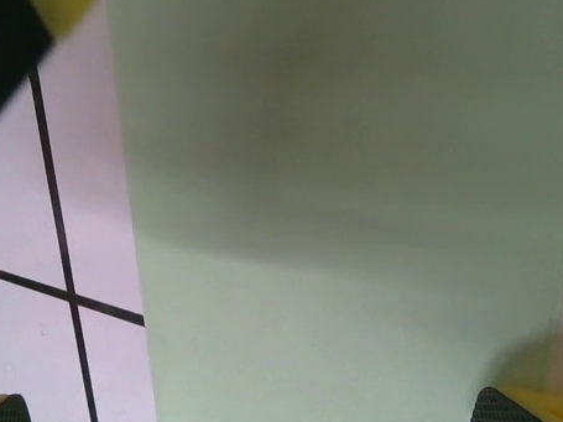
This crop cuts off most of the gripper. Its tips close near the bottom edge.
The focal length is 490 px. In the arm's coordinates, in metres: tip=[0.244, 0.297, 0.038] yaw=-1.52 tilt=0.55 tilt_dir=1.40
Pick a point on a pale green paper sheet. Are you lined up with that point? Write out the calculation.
Pale green paper sheet: at (359, 114)
Spot straight below the gripper: (309, 347)
Gap right in the image ≈ 0.009 m
Gap up in the image ≈ 0.054 m
Image right, in the arm's axes = (cos(yaw), sin(yaw)) = (cos(-1.52), sin(-1.52)) = (0.051, -0.999)
Image up, in the arm's axes = (-sin(yaw), cos(yaw)) = (0.999, 0.051)
Move = gap right * image right + gap up * image up = 0.009 * (0.051, -0.999) + 0.054 * (0.999, 0.051) = (0.054, -0.006) m
New position = tip + move = (0.244, 0.297) + (0.054, -0.006) = (0.298, 0.291) m
Length of the move = sqrt(0.054^2 + (-0.006)^2) = 0.054 m
Lined up (within 0.02 m)? 0.054 >= 0.02, so no
